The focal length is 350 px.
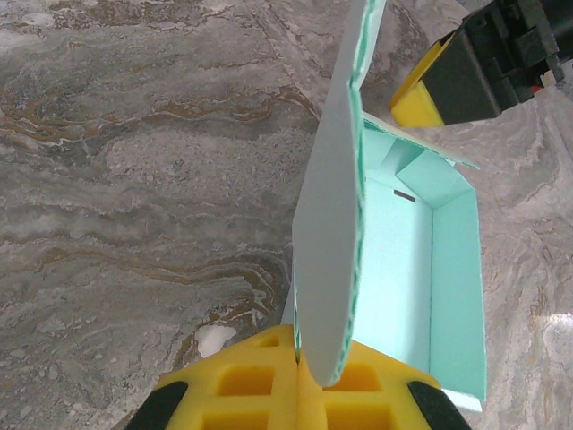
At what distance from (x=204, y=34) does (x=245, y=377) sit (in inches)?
11.15

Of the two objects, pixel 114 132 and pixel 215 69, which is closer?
pixel 114 132

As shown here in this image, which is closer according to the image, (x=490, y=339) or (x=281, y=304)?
(x=281, y=304)

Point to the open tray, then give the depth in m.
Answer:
[421,269], 0.245 m

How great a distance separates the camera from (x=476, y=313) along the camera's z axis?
210mm

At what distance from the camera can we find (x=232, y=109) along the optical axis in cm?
26.0

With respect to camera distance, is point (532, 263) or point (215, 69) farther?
point (532, 263)

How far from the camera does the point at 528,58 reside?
0.21 m

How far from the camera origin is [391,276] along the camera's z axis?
23.5 cm

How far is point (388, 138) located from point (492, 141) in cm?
21.5

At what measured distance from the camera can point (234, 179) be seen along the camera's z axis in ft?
0.77

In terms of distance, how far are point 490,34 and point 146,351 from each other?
0.27 meters

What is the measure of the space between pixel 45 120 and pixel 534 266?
398 millimetres

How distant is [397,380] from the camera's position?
0.208ft

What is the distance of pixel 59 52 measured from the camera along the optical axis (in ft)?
0.74

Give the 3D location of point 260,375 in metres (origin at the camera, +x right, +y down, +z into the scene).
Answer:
(-0.006, 0.032, 0.070)

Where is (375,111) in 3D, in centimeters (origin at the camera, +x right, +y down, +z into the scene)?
(7.9, -9.6, 32.5)

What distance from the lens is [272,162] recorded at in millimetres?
253
